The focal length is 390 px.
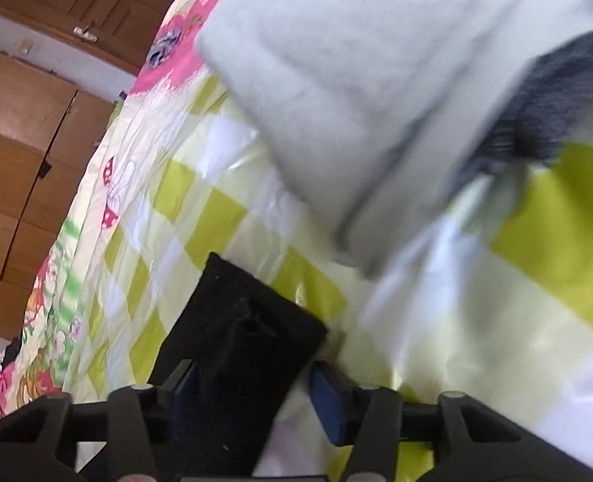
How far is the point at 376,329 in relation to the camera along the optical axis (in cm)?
14.1

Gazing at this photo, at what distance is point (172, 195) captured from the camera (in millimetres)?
352

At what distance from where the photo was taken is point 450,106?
10.0cm

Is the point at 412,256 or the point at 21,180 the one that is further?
the point at 21,180

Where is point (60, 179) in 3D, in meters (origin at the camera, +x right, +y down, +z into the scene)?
(-1.302, -0.369, 1.873)

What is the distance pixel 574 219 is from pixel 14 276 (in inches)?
98.58

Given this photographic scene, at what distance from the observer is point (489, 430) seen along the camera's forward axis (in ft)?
0.235

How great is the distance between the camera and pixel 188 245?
293 millimetres

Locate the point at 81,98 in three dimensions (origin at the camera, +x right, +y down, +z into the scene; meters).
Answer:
(-1.146, -0.811, 1.802)

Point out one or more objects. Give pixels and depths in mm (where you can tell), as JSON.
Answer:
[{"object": "folded pale grey garment", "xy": [387, 72], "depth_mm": 113}, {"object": "pants", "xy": [241, 334]}, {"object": "bedspread", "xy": [571, 219], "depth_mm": 101}]

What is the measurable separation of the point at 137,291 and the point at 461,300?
317 millimetres

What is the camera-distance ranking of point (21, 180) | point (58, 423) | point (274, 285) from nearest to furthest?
point (58, 423), point (274, 285), point (21, 180)

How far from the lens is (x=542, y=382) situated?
0.089m

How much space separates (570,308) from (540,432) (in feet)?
0.118

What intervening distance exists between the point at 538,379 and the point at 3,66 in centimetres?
235.9

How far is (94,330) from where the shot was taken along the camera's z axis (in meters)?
0.444

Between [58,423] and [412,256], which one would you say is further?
[412,256]

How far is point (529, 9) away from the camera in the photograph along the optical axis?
80 millimetres
